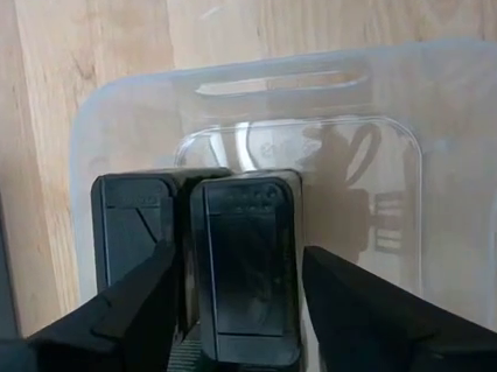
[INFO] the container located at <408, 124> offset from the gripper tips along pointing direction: 3.0 inches
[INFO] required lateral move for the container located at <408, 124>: right
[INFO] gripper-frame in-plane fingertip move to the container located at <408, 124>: 3.3 inches to the right, 1.2 inches up
